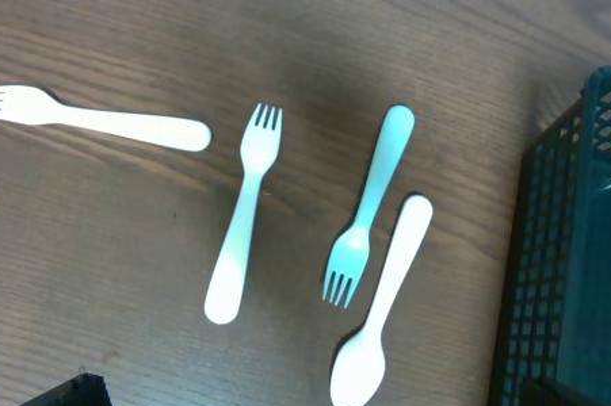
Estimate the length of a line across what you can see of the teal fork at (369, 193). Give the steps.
Physical size ~ 15.7 cm
Opposite edges: (332, 303), (400, 106)
Size in pixels = sqrt((400 - 332)**2 + (303 - 106)**2) = 208 px
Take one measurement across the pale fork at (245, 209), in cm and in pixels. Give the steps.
Physical size ~ 15.9 cm
Opposite edges: (219, 323), (269, 107)
Size in pixels = sqrt((269 - 219)**2 + (323 - 107)**2) = 222 px
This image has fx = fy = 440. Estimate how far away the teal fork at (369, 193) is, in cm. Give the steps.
Distance from the camera = focal length * physical size / size in pixels = 440 * 15.7 / 208 = 33.2 cm
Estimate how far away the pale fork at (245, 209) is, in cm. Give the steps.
Distance from the camera = focal length * physical size / size in pixels = 440 * 15.9 / 222 = 31.5 cm
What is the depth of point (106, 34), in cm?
31.9
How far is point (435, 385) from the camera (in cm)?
30.3
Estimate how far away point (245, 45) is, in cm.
33.2
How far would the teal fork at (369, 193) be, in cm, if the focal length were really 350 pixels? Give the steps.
Distance from the camera = focal length * physical size / size in pixels = 350 * 15.7 / 208 = 26.4 cm
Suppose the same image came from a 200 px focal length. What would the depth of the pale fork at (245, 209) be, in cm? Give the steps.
Distance from the camera = focal length * physical size / size in pixels = 200 * 15.9 / 222 = 14.3 cm
